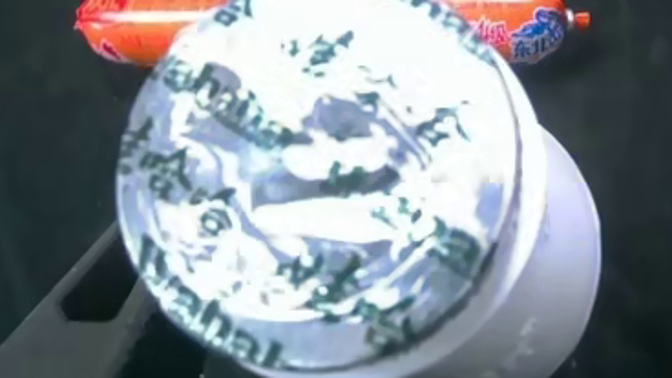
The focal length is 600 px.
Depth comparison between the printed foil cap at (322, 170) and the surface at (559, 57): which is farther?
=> Probably the surface at (559, 57).
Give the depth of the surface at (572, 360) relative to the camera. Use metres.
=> About 0.163 m from the camera.
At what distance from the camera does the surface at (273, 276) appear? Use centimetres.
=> 6.7 cm.
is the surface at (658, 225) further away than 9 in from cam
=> no
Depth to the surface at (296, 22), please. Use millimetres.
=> Depth: 73 mm.
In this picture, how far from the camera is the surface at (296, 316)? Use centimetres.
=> 6.5 cm from the camera.
